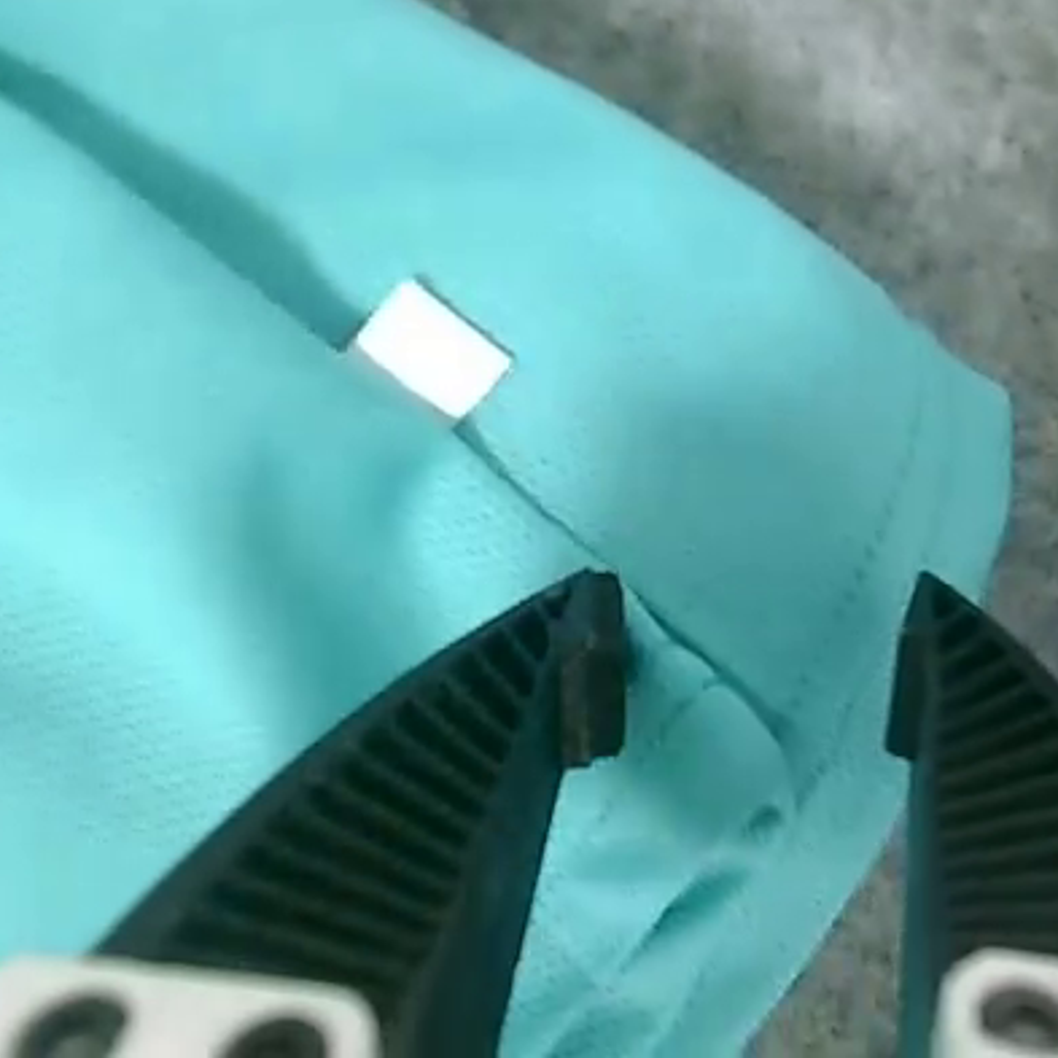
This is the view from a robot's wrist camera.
To reach the teal shirt near [227, 572], which way would the small white tag near [432, 351] need to slide across the image, right or left? Answer: left
Ignoring left and right, is the teal shirt near [227, 572] up or down from the small white tag near [432, 351] in the picture? Answer: down
